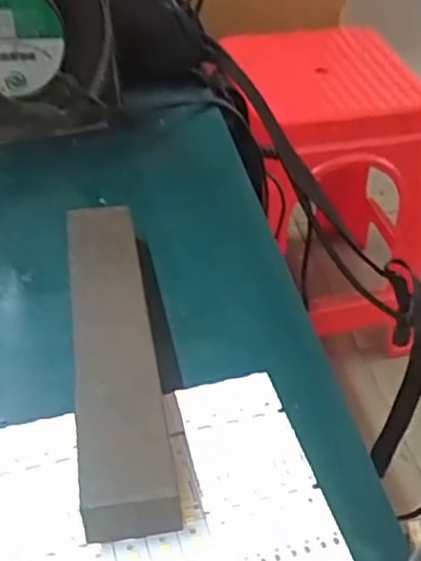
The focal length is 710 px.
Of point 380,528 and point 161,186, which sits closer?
point 380,528

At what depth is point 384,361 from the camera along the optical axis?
1278 mm

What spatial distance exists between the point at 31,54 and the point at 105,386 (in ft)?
0.768

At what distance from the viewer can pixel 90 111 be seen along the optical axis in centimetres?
45.3

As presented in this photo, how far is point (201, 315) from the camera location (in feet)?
1.108

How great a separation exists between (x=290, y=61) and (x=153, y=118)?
71.1cm

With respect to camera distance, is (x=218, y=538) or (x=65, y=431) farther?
(x=65, y=431)

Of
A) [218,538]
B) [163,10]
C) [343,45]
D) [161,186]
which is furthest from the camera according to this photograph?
[343,45]

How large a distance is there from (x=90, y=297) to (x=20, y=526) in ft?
0.331

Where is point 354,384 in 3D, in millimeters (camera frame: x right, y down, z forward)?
(254, 183, 1226)

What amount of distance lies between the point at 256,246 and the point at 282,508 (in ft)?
0.540

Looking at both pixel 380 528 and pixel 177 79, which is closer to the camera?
pixel 380 528

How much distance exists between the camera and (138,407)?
257mm

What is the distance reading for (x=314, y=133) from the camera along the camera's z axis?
40.08 inches

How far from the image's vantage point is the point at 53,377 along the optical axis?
30.8 centimetres

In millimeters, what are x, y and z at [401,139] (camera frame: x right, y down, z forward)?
(282, -204, 1072)

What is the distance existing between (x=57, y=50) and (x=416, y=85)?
778 mm

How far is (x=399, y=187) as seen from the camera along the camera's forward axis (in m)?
1.130

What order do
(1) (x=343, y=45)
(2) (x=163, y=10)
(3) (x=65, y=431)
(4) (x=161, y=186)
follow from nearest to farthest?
(3) (x=65, y=431) < (4) (x=161, y=186) < (2) (x=163, y=10) < (1) (x=343, y=45)

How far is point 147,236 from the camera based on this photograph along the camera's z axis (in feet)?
1.250

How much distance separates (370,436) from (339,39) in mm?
656

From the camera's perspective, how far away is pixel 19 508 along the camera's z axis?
245 mm

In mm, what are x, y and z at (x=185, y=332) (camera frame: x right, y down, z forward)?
(-11, 24, 327)
